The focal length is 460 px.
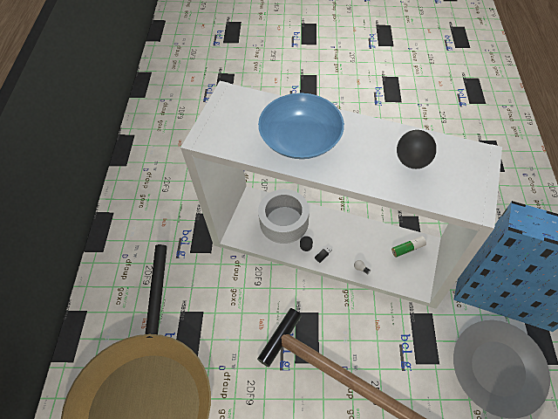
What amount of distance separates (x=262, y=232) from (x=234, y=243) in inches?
2.44

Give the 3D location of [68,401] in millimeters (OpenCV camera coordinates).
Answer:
(-346, 315, 783)

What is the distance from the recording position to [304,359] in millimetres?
824

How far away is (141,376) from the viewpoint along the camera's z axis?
83.5 cm

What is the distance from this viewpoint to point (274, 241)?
95.3cm

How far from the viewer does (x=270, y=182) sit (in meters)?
1.05

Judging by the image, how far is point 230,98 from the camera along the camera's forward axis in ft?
2.49

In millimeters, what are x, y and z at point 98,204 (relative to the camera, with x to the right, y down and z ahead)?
(-394, -11, 1040)

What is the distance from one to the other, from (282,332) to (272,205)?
27.0 centimetres

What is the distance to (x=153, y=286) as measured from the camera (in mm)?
865

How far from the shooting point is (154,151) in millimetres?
1116

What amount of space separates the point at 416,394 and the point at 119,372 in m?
0.53

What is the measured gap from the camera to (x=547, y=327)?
0.84 meters

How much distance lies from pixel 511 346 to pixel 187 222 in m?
0.70

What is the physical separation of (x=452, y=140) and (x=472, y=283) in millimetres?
277

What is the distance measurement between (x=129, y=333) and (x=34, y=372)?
15.9cm

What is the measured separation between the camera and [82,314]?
0.91 metres

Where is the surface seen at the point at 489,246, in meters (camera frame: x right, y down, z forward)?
(0.345, 0.061, 0.729)
